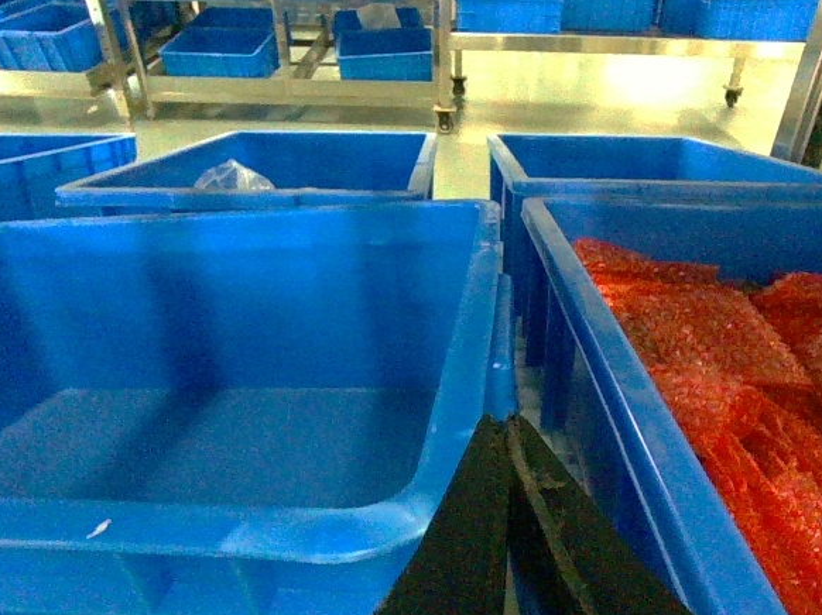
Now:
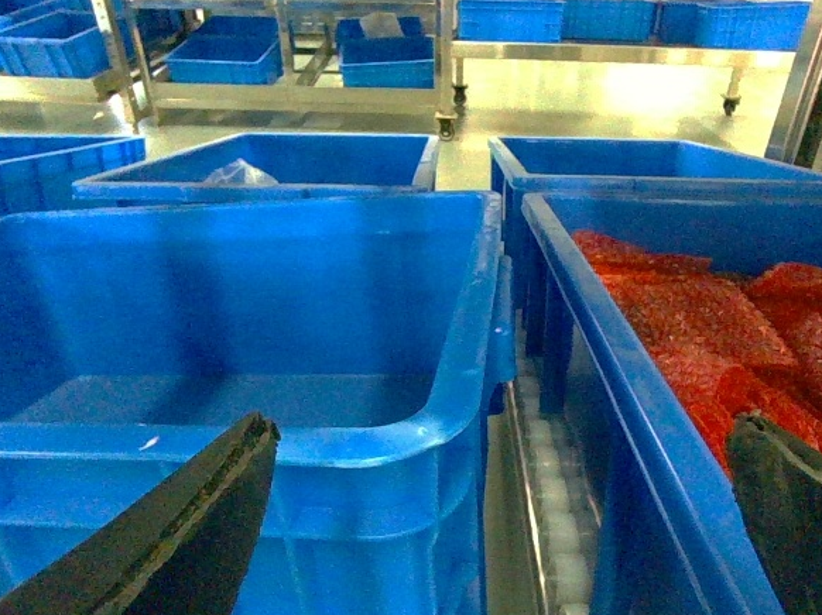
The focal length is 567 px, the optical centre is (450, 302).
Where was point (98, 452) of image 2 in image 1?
[41, 541]
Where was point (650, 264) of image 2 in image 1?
[655, 272]
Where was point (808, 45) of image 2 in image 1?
[818, 37]
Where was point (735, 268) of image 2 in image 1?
[743, 275]
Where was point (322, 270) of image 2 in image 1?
[314, 282]
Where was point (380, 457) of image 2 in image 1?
[362, 551]
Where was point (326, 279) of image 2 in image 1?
[319, 292]
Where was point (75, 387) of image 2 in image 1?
[59, 402]
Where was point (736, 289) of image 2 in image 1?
[745, 300]
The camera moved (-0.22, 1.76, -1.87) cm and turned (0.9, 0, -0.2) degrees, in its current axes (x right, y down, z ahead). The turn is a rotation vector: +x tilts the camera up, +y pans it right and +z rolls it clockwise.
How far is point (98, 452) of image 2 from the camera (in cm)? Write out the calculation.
Match in image 1: (41, 541)
Lens distortion: small
Corrected for the turn = (41, 541) rotated by (-0.9, 0, 0.2) degrees = (37, 550)
Disparity in y = 550 - 452 = 98 px
Pixels from centre = 550 - 302 = 248 px
Depth = (focal length * move down - pixels from centre * move ahead) / disparity = (567 * 1.76 - 248 * (-1.87)) / 98 = (997.92 - (-463.76)) / 98 = 1461.68 / 98 = 14.9 cm
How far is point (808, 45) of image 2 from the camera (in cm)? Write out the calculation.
Match in image 1: (818, 37)
Lens distortion: small
Corrected for the turn = (818, 37) rotated by (-0.9, 0, 0.2) degrees = (816, 49)
Disparity in x = 816 - 808 = 8 px, too small to triangulate
Depth by eye: about 75.5 cm
